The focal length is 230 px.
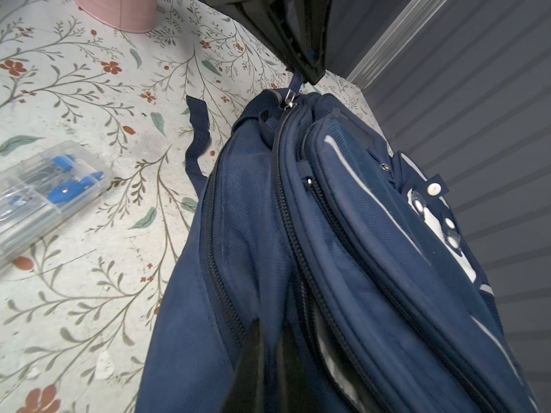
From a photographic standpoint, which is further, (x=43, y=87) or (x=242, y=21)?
(x=43, y=87)

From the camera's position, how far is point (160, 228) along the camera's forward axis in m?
0.202

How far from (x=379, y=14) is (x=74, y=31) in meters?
0.638

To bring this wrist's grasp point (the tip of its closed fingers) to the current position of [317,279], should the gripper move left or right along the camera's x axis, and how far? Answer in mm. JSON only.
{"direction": "right", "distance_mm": 18}

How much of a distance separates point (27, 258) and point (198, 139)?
0.572 feet

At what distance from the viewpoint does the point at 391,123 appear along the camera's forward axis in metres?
0.638

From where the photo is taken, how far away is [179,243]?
20.5cm

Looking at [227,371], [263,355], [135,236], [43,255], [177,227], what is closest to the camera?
[263,355]

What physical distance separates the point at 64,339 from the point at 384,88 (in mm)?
787

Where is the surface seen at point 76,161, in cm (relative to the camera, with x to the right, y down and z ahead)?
(-15.2, -3.2, 17.5)

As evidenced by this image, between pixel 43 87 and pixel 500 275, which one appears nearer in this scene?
pixel 43 87

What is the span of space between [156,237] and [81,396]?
0.332 feet

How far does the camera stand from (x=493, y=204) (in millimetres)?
459

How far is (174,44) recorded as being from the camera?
12.66 inches

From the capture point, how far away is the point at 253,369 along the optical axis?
69 mm

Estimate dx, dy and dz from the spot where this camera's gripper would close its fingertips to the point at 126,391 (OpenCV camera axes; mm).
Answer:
(-91, 61, 52)

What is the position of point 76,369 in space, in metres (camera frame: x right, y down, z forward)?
(-0.120, 0.092, 0.140)

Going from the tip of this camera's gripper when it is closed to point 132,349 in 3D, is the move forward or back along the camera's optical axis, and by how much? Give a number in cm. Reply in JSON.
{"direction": "forward", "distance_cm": 6.2}

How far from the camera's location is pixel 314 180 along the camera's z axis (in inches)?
4.59

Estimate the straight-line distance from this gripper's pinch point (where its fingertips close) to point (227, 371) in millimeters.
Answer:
32

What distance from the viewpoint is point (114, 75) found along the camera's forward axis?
24.5cm

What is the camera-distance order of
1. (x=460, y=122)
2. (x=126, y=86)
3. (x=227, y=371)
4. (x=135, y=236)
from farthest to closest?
(x=460, y=122)
(x=126, y=86)
(x=135, y=236)
(x=227, y=371)

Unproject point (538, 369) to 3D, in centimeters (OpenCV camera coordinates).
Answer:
(44.1, 25.5, 40.2)

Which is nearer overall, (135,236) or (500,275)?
(135,236)

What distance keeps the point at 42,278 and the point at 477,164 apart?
0.668 metres

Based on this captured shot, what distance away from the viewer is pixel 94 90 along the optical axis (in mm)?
225

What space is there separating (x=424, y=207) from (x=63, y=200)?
1.134 feet
